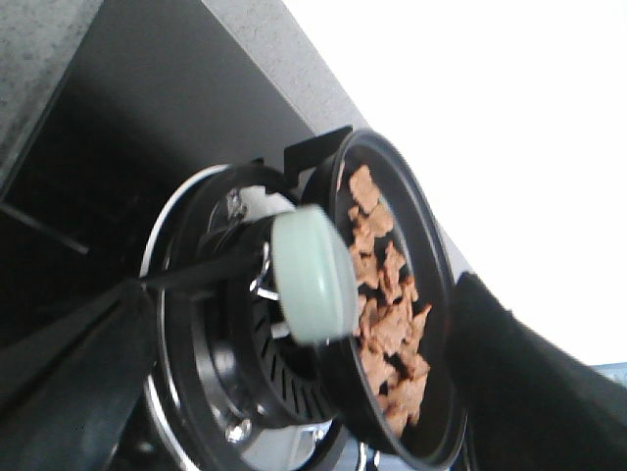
**Question:** Depth of the spot at (122, 114) from the viewer in centimetres? Round it.
**Answer:** It's 23 cm away.

**Question:** From the camera, how far is the spot at (2, 182) in centimetres? Round it.
**Answer:** Roughly 17 cm from the viewpoint.

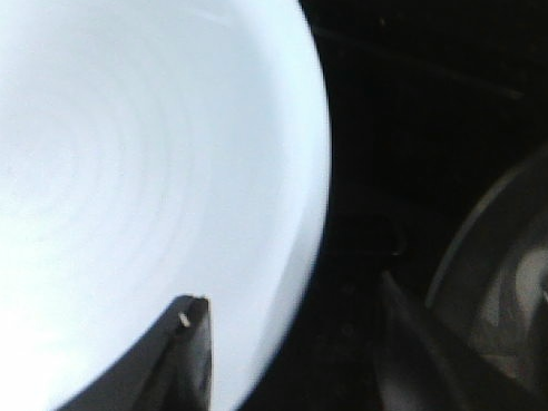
**Question:** Depth of the spot at (67, 336) from the viewer in centimetres? Round it.
**Answer:** It's 17 cm away.

**Question:** From the camera, how far is the spot at (223, 197) in centimetres? Round it.
**Answer:** Roughly 16 cm from the viewpoint.

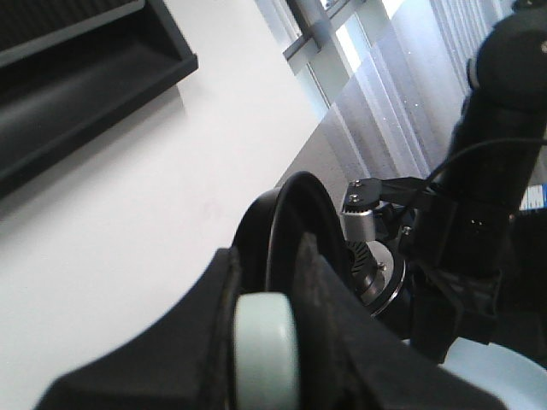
**Question:** Depth of the spot at (477, 226) from the viewer in centimetres? Round it.
**Answer:** It's 29 cm away.

**Question:** From the camera, how far is the spot at (116, 142) in centimetres? Round it.
**Answer:** Roughly 63 cm from the viewpoint.

